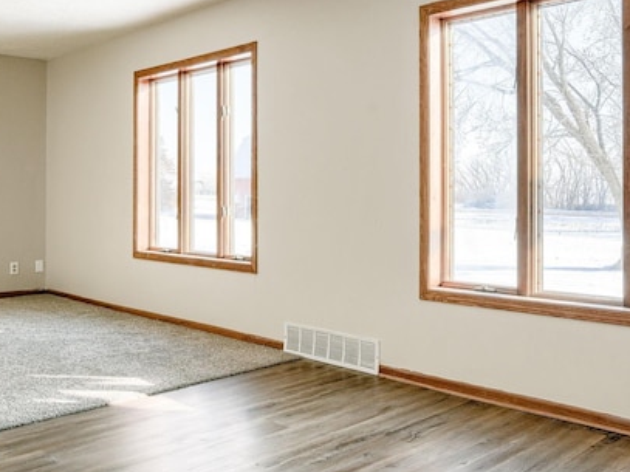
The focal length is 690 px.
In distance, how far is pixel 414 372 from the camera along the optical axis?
4138 millimetres

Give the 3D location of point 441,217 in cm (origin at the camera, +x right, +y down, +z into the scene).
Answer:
(76, -11, 408)

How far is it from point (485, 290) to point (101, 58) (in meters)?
4.75

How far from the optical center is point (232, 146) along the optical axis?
553 centimetres

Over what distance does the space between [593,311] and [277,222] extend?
7.71 feet

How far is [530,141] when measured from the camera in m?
3.70

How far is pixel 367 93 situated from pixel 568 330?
73.7 inches

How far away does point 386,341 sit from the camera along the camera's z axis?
4.29 meters

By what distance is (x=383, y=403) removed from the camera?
12.3 ft

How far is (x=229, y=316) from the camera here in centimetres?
543

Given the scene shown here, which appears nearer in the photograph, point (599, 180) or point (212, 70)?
point (599, 180)

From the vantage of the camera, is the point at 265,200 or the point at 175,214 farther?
the point at 175,214

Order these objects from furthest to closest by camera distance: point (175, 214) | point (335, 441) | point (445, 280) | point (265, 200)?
1. point (175, 214)
2. point (265, 200)
3. point (445, 280)
4. point (335, 441)

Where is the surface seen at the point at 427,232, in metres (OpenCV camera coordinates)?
(0.66, -0.02, 4.00)

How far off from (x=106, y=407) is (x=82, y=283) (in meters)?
3.78

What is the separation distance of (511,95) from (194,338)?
300 cm

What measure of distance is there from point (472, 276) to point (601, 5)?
1.61 m

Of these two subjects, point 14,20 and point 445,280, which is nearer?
point 445,280

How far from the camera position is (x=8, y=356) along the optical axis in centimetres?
477

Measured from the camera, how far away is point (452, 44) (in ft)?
13.2

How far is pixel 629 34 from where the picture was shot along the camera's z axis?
3288 mm

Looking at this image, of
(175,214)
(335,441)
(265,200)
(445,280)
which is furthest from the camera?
(175,214)

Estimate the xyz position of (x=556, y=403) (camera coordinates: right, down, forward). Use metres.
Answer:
(1.22, 0.84, 3.50)
